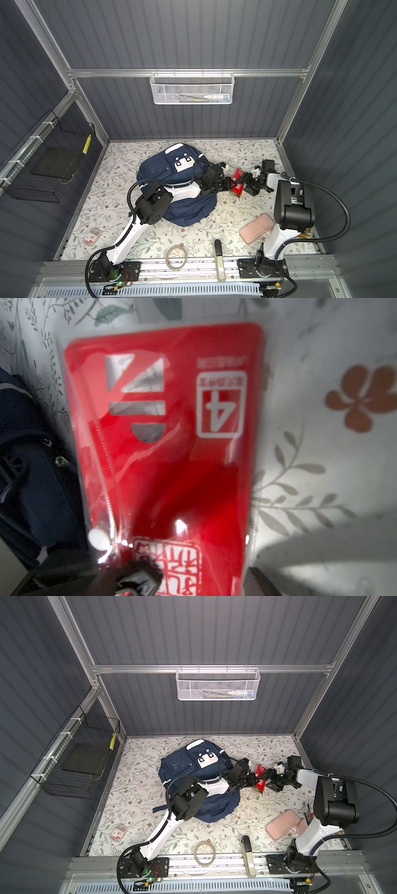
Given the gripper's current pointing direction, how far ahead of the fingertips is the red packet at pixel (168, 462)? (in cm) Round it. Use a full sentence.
In the pointing direction, the distance still to close between the jaws and the red packet at pixel (168, 462) is 2 cm.

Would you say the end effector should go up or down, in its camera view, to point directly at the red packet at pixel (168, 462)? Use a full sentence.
In the camera picture, the vertical way to aim at the red packet at pixel (168, 462) is up.

